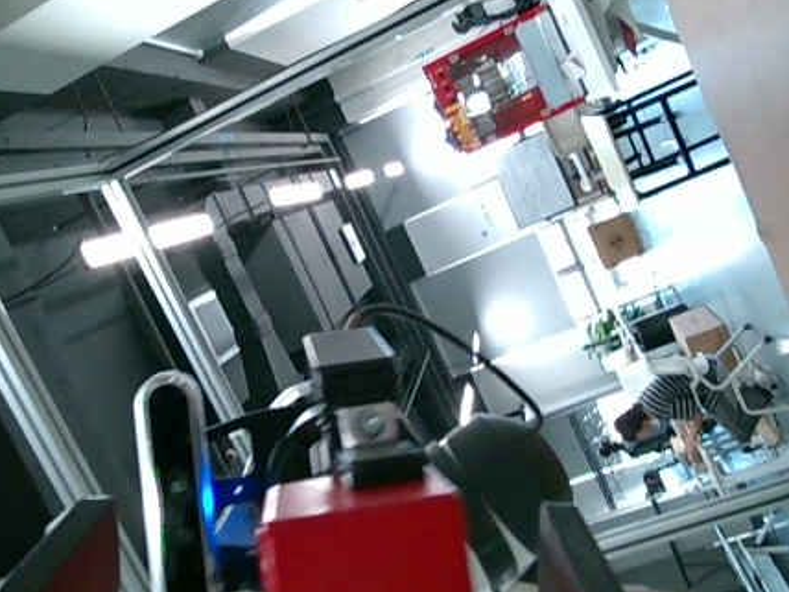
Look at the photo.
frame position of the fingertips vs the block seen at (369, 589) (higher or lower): higher
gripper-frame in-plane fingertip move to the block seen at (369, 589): 0.8 centimeters to the right, 3.3 centimeters down
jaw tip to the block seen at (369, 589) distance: 4.2 centimeters
